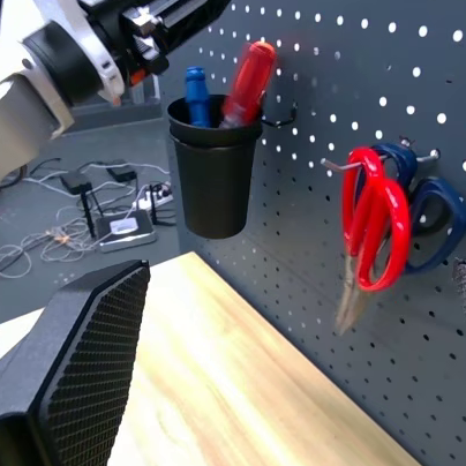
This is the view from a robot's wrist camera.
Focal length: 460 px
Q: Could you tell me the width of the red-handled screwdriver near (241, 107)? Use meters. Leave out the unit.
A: 0.02
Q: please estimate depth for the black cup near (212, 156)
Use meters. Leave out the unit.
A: 0.36
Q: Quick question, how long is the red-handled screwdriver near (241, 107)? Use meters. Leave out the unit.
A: 0.07
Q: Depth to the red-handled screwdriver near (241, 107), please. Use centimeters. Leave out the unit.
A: 36
